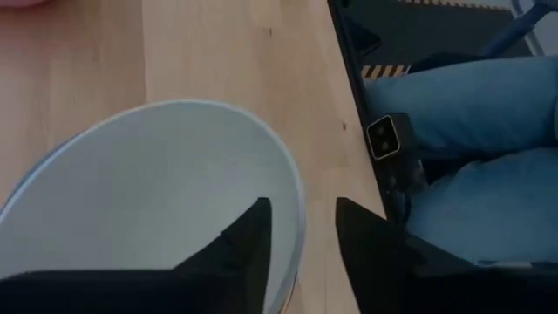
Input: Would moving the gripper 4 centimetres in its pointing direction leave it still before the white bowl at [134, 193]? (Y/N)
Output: Y
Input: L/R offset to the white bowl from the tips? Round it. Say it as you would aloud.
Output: left ten centimetres
